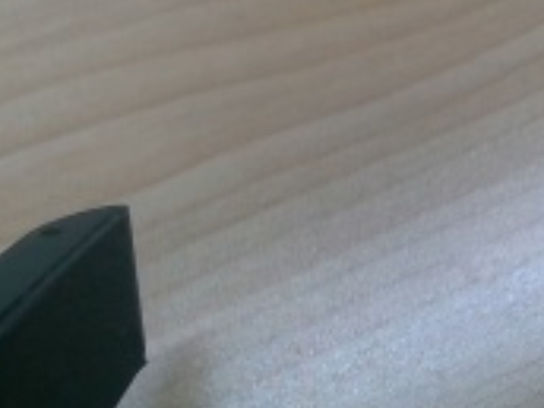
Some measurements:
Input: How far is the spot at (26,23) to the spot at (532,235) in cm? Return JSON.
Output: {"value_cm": 11.7}
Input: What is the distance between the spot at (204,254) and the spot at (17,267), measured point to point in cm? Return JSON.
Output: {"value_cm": 5.0}
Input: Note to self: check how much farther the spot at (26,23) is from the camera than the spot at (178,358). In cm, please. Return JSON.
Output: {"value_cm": 4.2}
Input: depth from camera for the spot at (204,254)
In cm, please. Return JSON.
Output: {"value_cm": 12.6}
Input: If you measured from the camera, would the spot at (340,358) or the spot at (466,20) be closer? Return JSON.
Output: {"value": "spot at (340,358)"}
